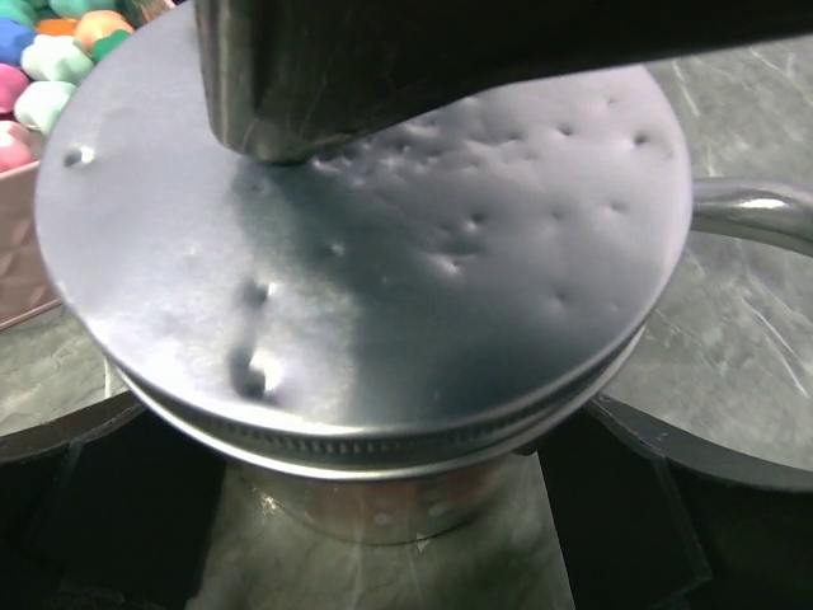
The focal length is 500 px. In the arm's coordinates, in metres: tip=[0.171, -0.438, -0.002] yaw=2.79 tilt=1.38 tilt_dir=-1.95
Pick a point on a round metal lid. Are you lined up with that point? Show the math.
Round metal lid: at (427, 280)
Spot straight below the gripper: (385, 367)
Error right in the picture: about -0.003 m
Error up in the picture: about -0.024 m (measured parallel to the ground, though from here the point appears above the landing spot)
Picture right, in the arm's axes = (cos(yaw), sin(yaw)) = (cos(2.79), sin(2.79)) = (-0.939, 0.344)
Picture up, in the arm's axes = (-sin(yaw), cos(yaw)) = (-0.344, -0.939)
Move = error right * picture right + error up * picture up = -0.003 * (-0.939, 0.344) + (-0.024) * (-0.344, -0.939) = (0.011, 0.022) m
New position = tip + move = (0.171, -0.438) + (0.011, 0.022) = (0.182, -0.416) m
Distance to move = sqrt(0.011^2 + 0.022^2) = 0.025 m
Lined up (within 0.02 m)? 0.025 >= 0.02, so no
